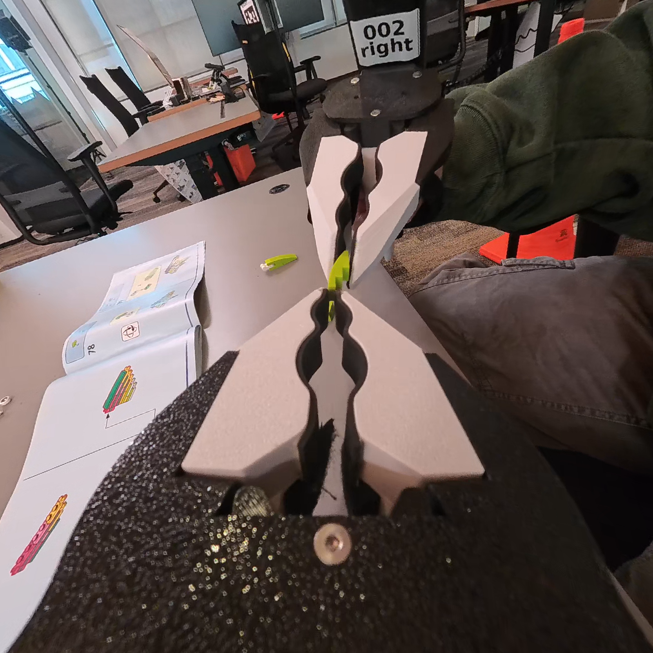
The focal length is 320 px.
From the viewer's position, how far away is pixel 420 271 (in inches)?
52.68

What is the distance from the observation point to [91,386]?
25.4 cm

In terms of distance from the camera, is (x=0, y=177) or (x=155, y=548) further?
(x=0, y=177)

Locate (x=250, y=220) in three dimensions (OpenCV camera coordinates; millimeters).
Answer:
(-107, -148, 444)

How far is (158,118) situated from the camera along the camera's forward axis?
7.381 ft

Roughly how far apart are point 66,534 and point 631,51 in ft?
1.617

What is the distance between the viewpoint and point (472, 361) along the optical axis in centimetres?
34.8

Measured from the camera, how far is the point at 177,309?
0.294 metres

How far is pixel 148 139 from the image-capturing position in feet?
5.254

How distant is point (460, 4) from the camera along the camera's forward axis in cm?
204.6

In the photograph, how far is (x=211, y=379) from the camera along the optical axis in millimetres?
86

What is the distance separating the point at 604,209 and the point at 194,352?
1.233 ft

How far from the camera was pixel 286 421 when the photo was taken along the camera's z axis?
75mm

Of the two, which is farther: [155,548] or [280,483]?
[280,483]

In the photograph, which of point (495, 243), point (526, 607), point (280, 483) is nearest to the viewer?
point (526, 607)

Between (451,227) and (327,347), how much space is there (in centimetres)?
150.8

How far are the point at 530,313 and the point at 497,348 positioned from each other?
48mm

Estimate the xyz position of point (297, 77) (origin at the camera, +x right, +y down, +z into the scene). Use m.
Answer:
(-0.413, -3.599, 4.553)

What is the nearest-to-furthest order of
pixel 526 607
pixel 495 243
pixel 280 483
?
pixel 526 607
pixel 280 483
pixel 495 243

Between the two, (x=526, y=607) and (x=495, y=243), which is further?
(x=495, y=243)

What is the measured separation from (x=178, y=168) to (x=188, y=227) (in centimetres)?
236.3

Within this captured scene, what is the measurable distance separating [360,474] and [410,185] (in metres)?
0.142

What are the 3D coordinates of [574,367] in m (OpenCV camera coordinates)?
(0.239, 0.040, 0.302)
